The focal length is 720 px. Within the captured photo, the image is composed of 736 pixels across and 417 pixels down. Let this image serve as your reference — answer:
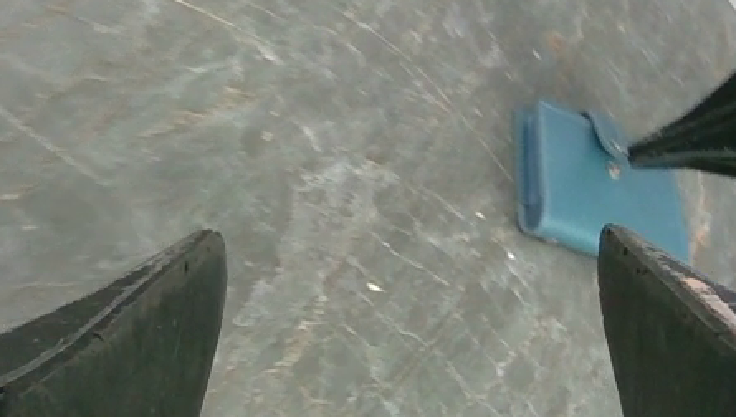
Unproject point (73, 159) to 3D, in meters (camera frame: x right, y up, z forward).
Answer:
(-0.100, 0.017, 0.249)

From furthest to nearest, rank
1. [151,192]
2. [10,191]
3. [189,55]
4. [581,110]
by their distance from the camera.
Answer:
[581,110] → [189,55] → [151,192] → [10,191]

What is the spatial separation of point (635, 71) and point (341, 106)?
237 millimetres

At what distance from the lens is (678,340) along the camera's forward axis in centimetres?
10.1

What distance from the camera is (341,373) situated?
27.3 cm

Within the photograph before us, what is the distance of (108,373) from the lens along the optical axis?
0.096 metres

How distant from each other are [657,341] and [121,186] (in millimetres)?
197

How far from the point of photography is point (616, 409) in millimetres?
338

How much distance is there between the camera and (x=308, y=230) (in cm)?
28.7

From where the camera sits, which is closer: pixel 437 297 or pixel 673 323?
pixel 673 323

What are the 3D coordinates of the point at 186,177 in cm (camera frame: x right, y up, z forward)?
(-6.6, 1.2, 26.8)

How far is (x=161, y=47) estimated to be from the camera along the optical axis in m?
0.281

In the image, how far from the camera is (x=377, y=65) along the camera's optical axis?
0.338 m

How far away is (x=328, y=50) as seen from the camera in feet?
1.068

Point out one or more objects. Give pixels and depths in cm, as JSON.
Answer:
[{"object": "card holder", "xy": [568, 191], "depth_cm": 34.9}]

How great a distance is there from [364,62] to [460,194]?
0.252 feet

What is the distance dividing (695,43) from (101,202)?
0.447m

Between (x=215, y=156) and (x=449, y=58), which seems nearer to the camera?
(x=215, y=156)
